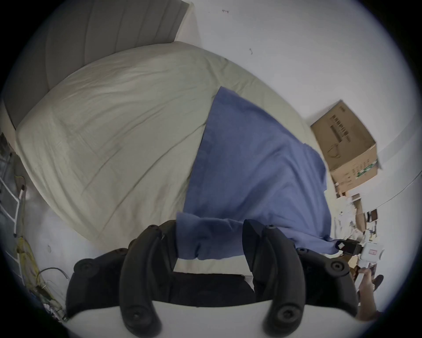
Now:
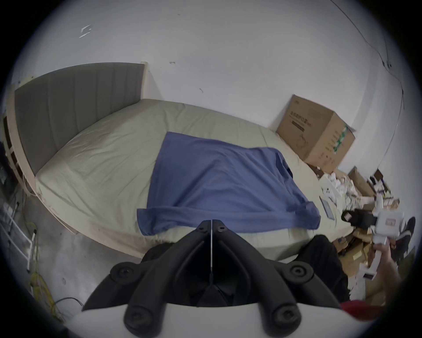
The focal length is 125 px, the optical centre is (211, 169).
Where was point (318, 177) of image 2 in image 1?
[337, 195]
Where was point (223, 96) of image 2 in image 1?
[273, 68]
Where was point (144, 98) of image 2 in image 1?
[180, 41]
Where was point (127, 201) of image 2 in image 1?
[153, 206]
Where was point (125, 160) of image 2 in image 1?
[151, 112]
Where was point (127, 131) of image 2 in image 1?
[157, 69]
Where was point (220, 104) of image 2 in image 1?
[267, 74]
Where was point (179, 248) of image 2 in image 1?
on the gripper
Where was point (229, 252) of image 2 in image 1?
on the gripper
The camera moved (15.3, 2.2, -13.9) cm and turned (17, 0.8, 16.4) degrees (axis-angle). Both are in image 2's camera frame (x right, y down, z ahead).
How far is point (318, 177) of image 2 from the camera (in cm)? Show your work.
In image 1: (337, 195)
Lens distortion: too large to triangulate
Depth ≈ 71.2 cm
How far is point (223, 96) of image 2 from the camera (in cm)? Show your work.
In image 1: (273, 68)
Lens distortion: too large to triangulate
Depth ≈ 106.9 cm
